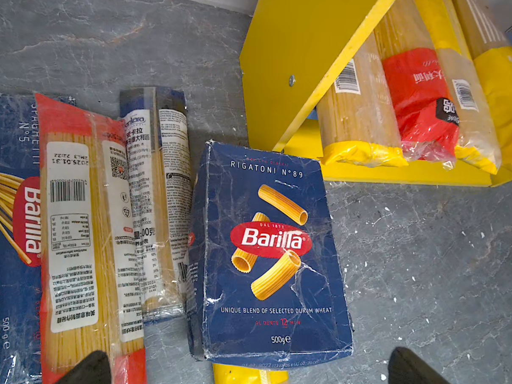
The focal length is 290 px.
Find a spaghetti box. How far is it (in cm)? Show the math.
Location: (266, 310)
Edges: (267, 369), (276, 153)
Apparent span = sqrt((276 - 267)**2 + (369 - 153)**2) = 216 px
Real span ~ 20.4 cm
Distance from the camera = focal length * real span / apparent span = 290 * 20.4 / 216 = 27.4 cm
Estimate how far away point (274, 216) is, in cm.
29.9
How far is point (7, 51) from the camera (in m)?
0.35
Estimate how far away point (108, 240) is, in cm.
27.1
